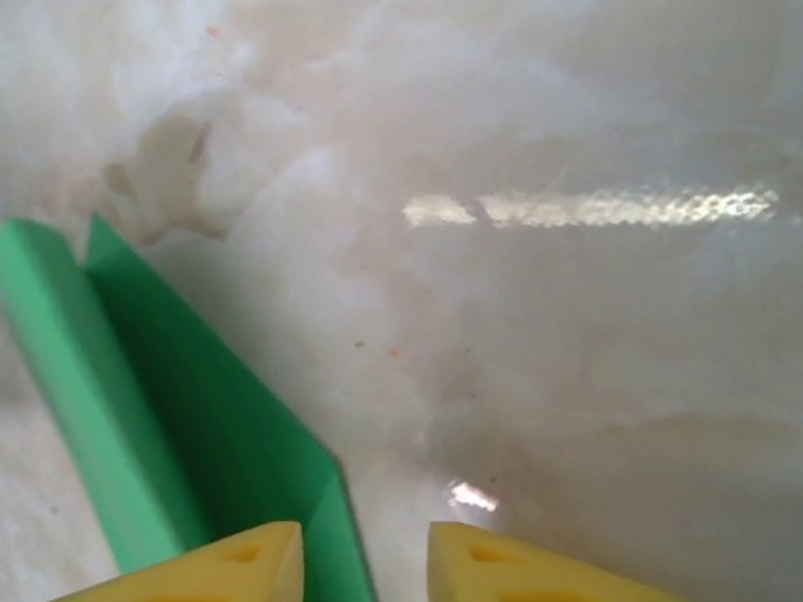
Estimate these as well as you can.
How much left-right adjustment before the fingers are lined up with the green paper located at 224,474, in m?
left: 0.031
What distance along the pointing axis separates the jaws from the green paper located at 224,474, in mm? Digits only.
40
